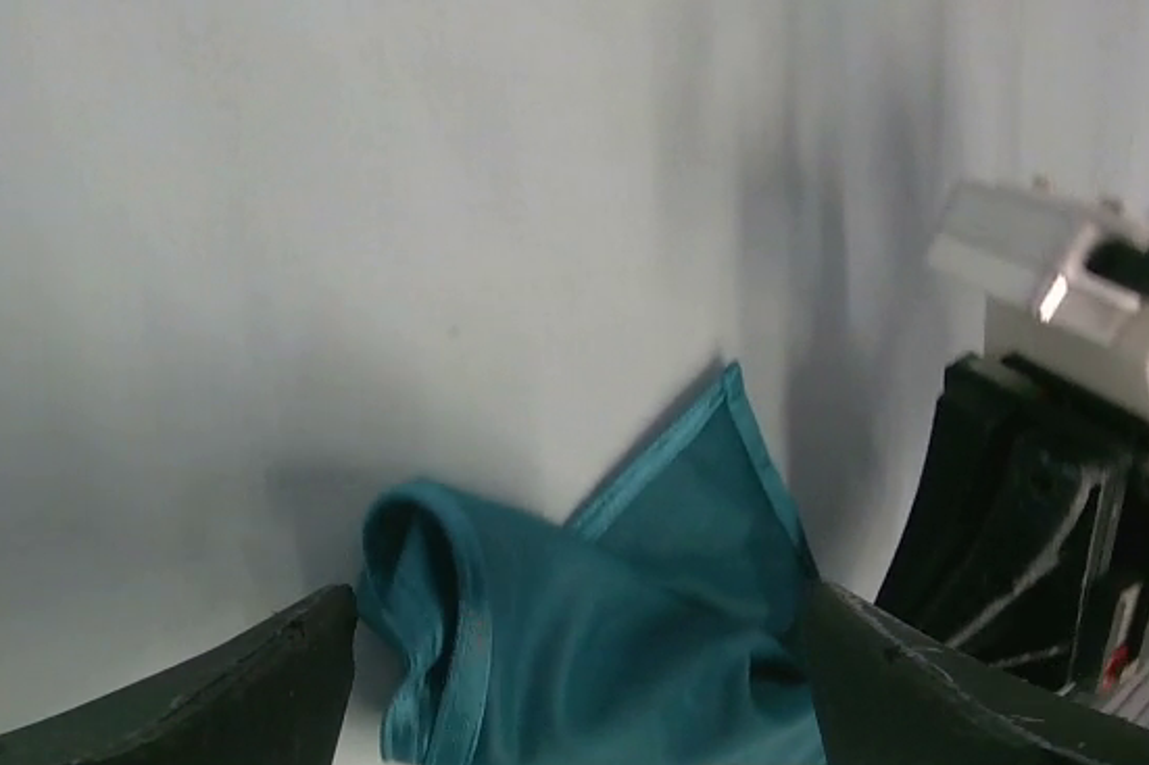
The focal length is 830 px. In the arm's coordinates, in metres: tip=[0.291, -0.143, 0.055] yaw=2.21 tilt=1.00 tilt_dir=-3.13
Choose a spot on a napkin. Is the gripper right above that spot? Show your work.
Napkin: pixel (578, 691)
Where the gripper would land: (457, 565)
Gap right in the picture ≈ 0.038 m
Gap up in the picture ≈ -0.038 m
Picture right, in the arm's axes = (cos(yaw), sin(yaw)) = (cos(2.21), sin(2.21)) = (-0.597, 0.803)
Picture up, in the arm's axes = (-sin(yaw), cos(yaw)) = (-0.803, -0.597)
Move = gap right * picture right + gap up * picture up = 0.038 * (-0.597, 0.803) + (-0.038) * (-0.803, -0.597) = (0.008, 0.053) m
Goal = tip + move = (0.291, -0.143) + (0.008, 0.053) = (0.299, -0.090) m
Length of the move = sqrt(0.008^2 + 0.053^2) = 0.054 m
Lined up (within 0.02 m)? 0.054 >= 0.02, so no
